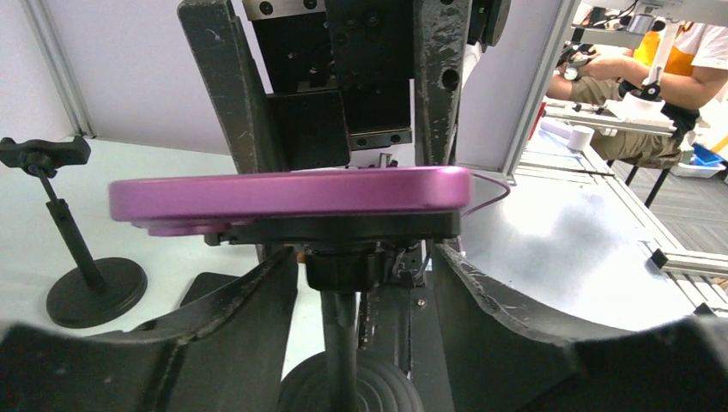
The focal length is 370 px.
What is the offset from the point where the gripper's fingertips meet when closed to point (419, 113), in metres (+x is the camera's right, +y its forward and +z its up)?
(0.026, 0.016, 0.059)

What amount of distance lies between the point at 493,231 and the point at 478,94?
304 millimetres

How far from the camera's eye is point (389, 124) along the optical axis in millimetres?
210

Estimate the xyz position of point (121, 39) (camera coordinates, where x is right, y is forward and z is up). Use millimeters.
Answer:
(-517, 770, 352)

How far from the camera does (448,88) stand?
0.16 meters

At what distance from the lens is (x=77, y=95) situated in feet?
2.77

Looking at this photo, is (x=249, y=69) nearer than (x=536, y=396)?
No

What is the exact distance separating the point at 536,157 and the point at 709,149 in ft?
9.14

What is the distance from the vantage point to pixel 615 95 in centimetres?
148.9

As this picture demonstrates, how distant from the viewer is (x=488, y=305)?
84mm

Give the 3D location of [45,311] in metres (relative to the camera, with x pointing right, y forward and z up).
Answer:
(-0.413, 0.469, -0.134)

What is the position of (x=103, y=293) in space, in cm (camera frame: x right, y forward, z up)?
(-34.8, 48.3, -11.4)

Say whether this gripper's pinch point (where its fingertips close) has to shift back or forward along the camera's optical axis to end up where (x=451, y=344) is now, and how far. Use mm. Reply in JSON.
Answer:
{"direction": "back", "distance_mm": 36}

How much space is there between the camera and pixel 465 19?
5.84 inches

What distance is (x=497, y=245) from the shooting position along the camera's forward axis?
0.66m

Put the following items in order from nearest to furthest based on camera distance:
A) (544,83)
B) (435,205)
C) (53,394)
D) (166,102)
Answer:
(53,394)
(435,205)
(544,83)
(166,102)

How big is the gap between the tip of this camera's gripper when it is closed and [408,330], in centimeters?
37.9

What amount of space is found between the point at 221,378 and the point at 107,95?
1.00 metres

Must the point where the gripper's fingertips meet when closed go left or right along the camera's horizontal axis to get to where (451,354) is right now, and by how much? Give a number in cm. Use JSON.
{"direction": "right", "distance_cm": 2.9}

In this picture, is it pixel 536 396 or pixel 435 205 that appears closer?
pixel 536 396

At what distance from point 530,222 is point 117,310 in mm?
696

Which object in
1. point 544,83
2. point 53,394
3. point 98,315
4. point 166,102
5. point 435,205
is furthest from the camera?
point 166,102

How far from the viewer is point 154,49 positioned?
0.78 meters

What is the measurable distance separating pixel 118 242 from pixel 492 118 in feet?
2.48

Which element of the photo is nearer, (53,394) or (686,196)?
(53,394)

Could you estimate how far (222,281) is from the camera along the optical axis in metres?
0.53

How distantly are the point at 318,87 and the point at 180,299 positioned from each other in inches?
16.81
